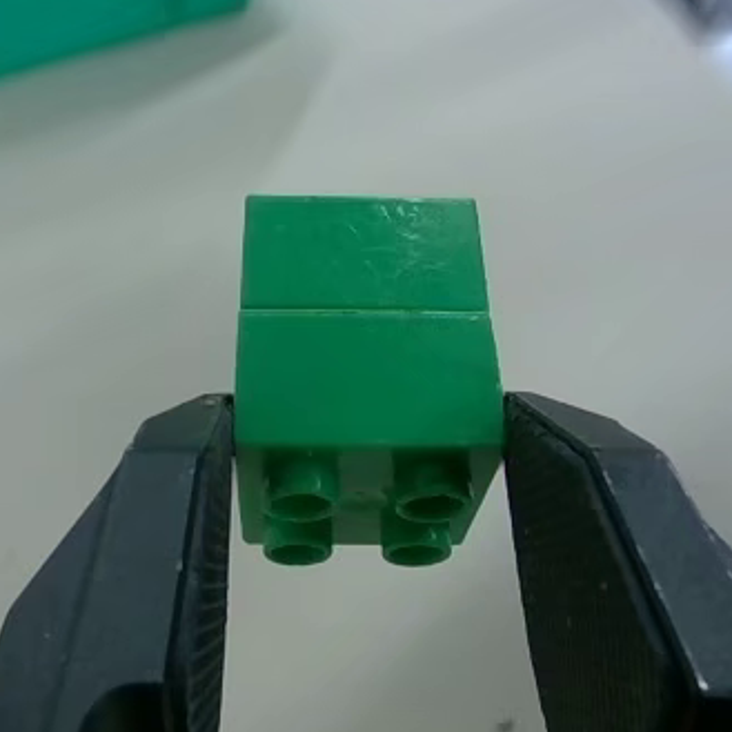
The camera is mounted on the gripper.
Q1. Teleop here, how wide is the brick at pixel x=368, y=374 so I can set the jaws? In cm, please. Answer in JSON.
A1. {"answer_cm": 2.9}

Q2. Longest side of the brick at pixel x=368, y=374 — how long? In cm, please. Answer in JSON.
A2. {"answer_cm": 4.3}

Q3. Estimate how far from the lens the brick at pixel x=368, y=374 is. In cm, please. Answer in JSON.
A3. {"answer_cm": 9.7}

